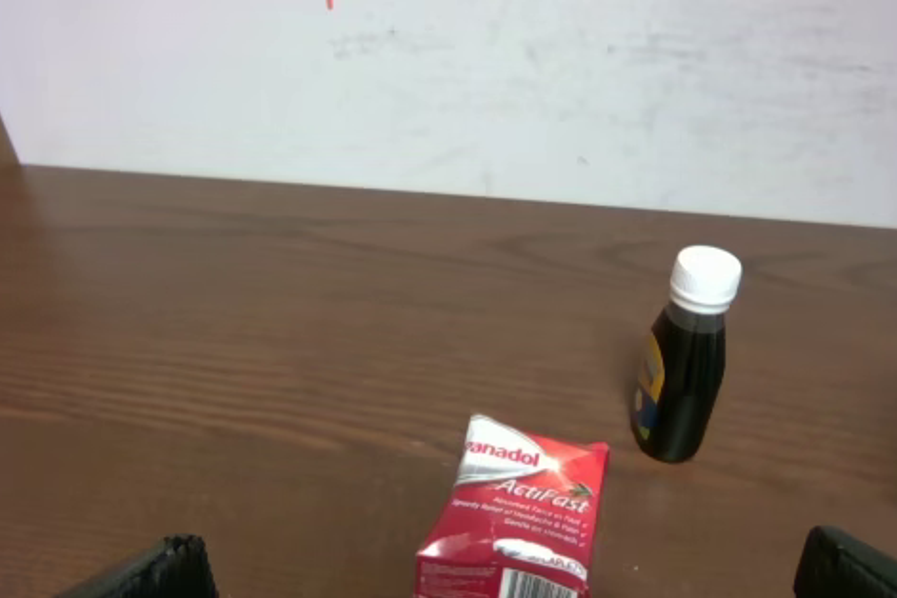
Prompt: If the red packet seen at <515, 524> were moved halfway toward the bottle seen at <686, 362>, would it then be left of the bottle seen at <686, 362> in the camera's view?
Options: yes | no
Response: yes

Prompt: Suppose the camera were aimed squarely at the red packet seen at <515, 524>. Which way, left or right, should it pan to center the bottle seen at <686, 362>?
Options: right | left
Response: right

